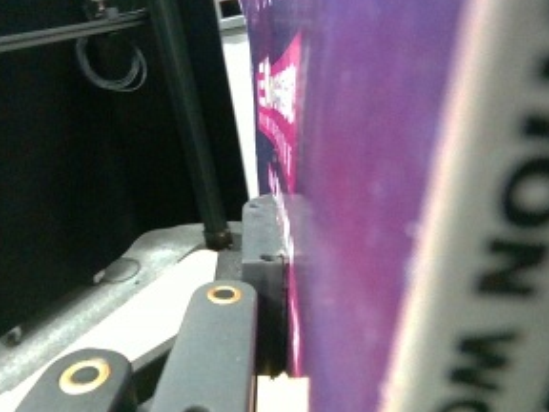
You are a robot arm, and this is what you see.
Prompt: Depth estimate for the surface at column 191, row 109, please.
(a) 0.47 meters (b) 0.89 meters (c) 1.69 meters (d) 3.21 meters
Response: c

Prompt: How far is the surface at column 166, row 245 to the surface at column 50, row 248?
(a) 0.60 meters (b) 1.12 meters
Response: a

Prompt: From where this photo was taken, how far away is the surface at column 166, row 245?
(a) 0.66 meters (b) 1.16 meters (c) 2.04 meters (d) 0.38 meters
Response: c

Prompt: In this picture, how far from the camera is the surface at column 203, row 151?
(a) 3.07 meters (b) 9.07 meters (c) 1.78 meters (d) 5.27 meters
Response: c

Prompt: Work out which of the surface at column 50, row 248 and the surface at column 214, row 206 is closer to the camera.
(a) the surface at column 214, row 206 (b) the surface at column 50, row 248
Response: b

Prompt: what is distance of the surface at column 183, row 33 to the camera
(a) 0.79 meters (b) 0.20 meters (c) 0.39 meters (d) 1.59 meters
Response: d

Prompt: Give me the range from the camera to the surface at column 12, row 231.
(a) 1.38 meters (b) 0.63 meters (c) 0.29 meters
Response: a

